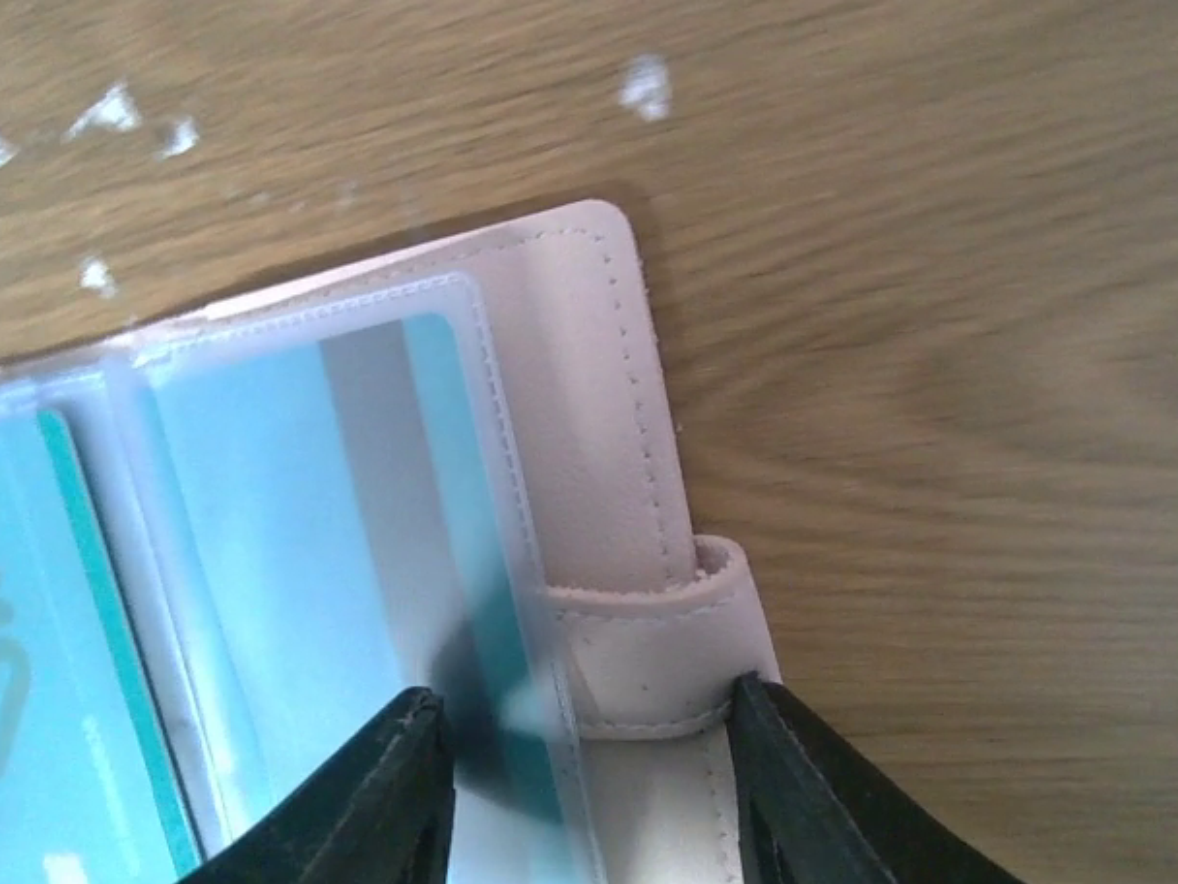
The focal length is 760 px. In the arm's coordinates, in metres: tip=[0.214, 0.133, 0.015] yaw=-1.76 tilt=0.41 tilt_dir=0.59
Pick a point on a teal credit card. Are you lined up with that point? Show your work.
Teal credit card: at (76, 819)
Spot straight below the gripper: (597, 723)
Gap right in the image ~ -0.099 m
Gap up in the image ~ -0.036 m
Image right, in the arm's axes = (cos(yaw), sin(yaw)) = (cos(-1.76), sin(-1.76)) = (-0.188, -0.982)
Image up, in the arm's axes = (-sin(yaw), cos(yaw)) = (0.982, -0.188)
Move = gap right * image right + gap up * image up = -0.099 * (-0.188, -0.982) + (-0.036) * (0.982, -0.188) = (-0.017, 0.104) m
Target = tip + move = (0.214, 0.133) + (-0.017, 0.104) = (0.197, 0.237) m
Distance to move = sqrt((-0.017)**2 + 0.104**2) = 0.105 m
Lined up (within 0.02 m)? 0.105 >= 0.02, so no
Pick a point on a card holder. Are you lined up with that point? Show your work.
Card holder: at (301, 485)
Spot straight below the gripper: (597, 723)
Gap right in the image ~ -0.042 m
Gap up in the image ~ 0.029 m
Image right, in the arm's axes = (cos(yaw), sin(yaw)) = (cos(-1.76), sin(-1.76)) = (-0.188, -0.982)
Image up, in the arm's axes = (-sin(yaw), cos(yaw)) = (0.982, -0.188)
Move = gap right * image right + gap up * image up = -0.042 * (-0.188, -0.982) + 0.029 * (0.982, -0.188) = (0.036, 0.036) m
Target = tip + move = (0.214, 0.133) + (0.036, 0.036) = (0.250, 0.169) m
Distance to move = sqrt(0.036**2 + 0.036**2) = 0.051 m
Lined up (within 0.02 m)? 0.051 >= 0.02, so no
